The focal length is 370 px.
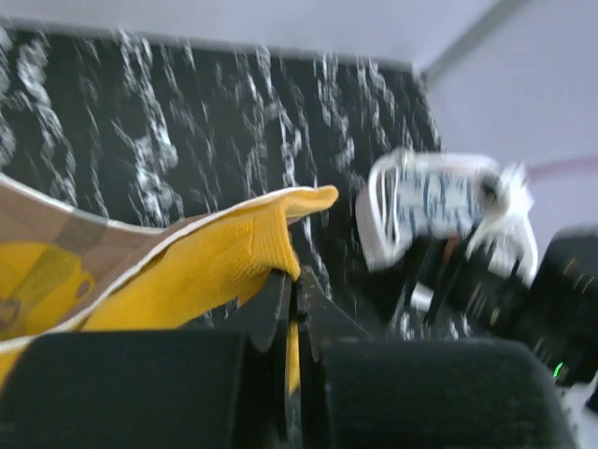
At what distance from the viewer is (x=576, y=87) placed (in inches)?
24.58

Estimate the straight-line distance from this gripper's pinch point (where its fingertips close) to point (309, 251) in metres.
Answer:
0.417

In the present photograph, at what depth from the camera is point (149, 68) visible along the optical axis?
0.546 meters

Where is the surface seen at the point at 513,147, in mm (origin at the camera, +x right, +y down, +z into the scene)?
(431, -163, 731)

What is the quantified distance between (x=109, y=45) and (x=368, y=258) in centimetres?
50.6

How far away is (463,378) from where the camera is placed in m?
0.032

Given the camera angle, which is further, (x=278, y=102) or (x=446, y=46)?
(x=446, y=46)

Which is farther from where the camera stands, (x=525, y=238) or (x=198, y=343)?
(x=525, y=238)

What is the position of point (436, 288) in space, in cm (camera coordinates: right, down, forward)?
(12.5, 5.5, 33.2)

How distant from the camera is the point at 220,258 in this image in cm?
15.3

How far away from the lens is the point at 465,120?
0.815m

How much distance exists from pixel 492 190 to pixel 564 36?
52.8 centimetres

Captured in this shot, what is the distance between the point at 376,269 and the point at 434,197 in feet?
0.492

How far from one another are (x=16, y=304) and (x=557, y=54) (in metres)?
0.884

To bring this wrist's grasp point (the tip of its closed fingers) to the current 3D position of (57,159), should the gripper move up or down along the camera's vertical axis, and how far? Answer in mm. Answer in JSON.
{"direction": "up", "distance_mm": 105}

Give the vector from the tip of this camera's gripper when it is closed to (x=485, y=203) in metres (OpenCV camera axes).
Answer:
(0.163, -0.041, 0.166)

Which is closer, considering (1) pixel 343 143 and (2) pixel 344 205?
(2) pixel 344 205

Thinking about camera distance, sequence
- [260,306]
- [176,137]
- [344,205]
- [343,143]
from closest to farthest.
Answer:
[260,306] < [176,137] < [344,205] < [343,143]

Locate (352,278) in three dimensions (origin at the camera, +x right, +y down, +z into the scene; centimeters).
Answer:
(8.4, 8.0, 58.4)

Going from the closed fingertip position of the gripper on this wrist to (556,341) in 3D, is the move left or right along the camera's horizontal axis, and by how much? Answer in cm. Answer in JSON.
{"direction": "right", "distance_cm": 19.5}

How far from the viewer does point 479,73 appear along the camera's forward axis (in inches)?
30.30

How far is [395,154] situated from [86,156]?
438mm

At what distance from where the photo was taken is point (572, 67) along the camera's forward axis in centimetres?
62.5

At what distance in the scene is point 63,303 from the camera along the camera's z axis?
37.8 centimetres

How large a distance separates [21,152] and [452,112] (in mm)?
821

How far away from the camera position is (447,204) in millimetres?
597

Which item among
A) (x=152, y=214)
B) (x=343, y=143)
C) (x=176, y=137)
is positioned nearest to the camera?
(x=152, y=214)
